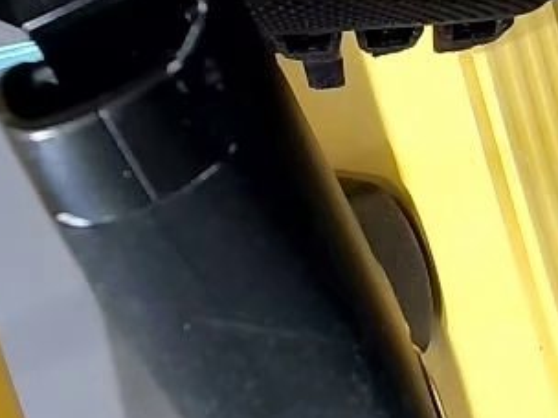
farthest of the surface at 435,162 and the surface at 98,198	The surface at 435,162
the surface at 366,360 distance to camera	8cm
lens-to-surface at 182,340 distance	7cm
the surface at 434,6 depth estimate	7cm
